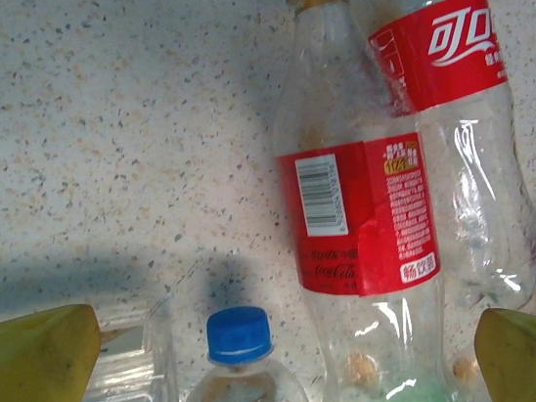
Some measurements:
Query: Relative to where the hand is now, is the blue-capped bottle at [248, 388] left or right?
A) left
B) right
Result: A
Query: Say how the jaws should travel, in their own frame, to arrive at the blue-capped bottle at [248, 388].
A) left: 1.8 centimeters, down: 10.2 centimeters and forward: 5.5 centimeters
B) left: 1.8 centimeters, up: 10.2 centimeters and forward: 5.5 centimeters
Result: A
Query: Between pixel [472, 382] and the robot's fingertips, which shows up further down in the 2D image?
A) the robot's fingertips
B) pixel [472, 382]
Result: B
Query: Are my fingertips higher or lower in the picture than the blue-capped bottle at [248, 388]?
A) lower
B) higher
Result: B
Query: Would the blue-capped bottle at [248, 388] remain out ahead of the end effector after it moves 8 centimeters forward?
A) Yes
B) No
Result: B
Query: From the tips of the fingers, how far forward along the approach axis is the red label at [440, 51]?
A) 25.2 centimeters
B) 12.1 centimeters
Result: B
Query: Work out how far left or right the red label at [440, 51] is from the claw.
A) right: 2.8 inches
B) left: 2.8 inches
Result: A
